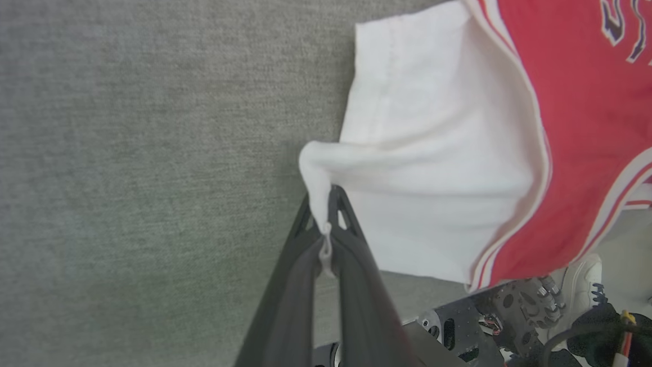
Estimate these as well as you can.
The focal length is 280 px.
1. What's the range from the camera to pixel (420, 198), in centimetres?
12.3
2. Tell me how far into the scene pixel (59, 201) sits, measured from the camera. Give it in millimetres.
82
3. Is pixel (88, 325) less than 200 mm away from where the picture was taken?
yes
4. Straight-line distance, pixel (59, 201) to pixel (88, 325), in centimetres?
5.0
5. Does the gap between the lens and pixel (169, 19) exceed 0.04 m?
yes
